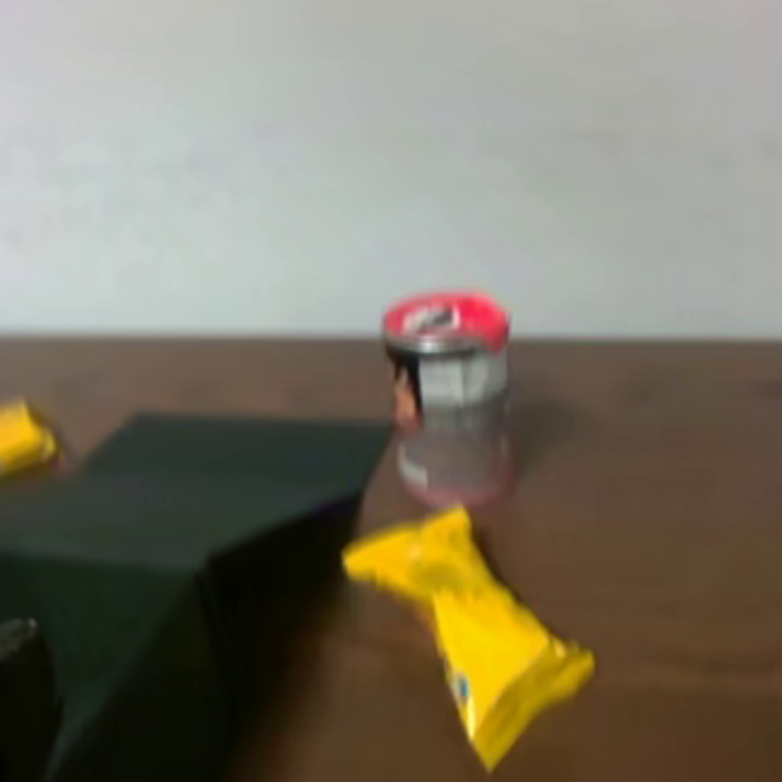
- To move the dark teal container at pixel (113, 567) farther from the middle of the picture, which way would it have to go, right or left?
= left
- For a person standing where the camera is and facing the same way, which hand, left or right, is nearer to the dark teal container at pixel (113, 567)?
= left
